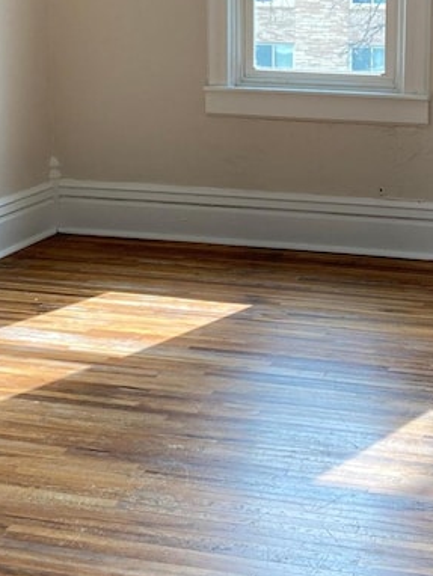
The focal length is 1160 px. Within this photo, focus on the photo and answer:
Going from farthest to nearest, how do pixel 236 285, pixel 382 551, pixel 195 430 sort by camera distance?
pixel 236 285, pixel 195 430, pixel 382 551

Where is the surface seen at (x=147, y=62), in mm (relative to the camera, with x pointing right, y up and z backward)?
(-317, 1022, -5240)

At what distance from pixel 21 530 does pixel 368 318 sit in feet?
5.95

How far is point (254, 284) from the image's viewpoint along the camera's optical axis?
470cm

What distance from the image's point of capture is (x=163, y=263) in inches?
198

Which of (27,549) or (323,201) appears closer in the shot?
(27,549)

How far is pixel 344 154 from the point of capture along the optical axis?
16.6ft

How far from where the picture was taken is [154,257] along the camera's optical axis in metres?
5.13

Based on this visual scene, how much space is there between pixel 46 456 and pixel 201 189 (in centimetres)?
233

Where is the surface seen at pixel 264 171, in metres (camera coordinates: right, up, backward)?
(0.22, 0.52, -5.20)

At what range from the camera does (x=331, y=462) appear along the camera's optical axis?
122 inches

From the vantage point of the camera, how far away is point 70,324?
13.9 feet

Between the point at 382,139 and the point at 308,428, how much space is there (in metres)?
2.00

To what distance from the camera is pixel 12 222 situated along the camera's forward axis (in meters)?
5.21

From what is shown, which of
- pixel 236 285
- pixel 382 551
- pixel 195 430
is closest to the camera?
pixel 382 551

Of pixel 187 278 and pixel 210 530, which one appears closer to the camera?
pixel 210 530

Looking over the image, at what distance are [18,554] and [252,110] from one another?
9.32 ft

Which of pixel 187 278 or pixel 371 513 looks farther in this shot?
pixel 187 278

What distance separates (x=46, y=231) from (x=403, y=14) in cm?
194

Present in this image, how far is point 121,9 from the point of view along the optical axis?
5209mm

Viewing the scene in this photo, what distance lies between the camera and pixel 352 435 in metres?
3.27

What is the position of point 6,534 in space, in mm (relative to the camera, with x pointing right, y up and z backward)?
(-475, -559, -2788)

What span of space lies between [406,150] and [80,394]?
6.65 ft
